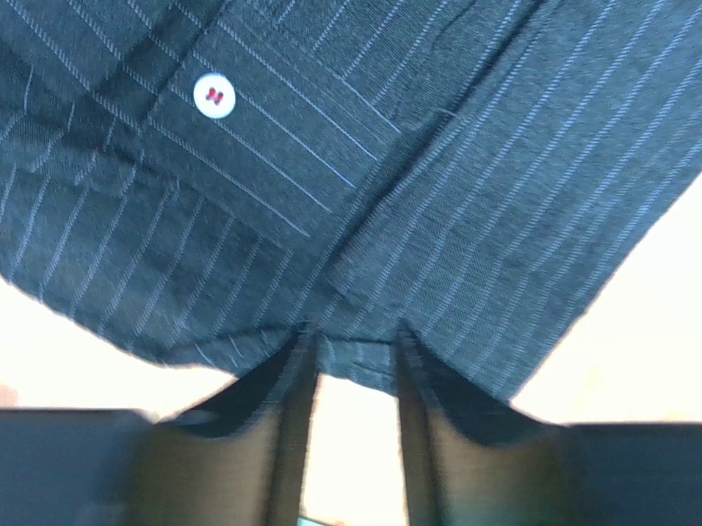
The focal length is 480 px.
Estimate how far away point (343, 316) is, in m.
0.186
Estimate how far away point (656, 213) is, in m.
0.170
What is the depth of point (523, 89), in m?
0.148
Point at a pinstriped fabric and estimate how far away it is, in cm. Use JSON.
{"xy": [457, 147], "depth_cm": 15.8}
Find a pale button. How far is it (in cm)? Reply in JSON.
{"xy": [213, 92], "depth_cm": 13.6}
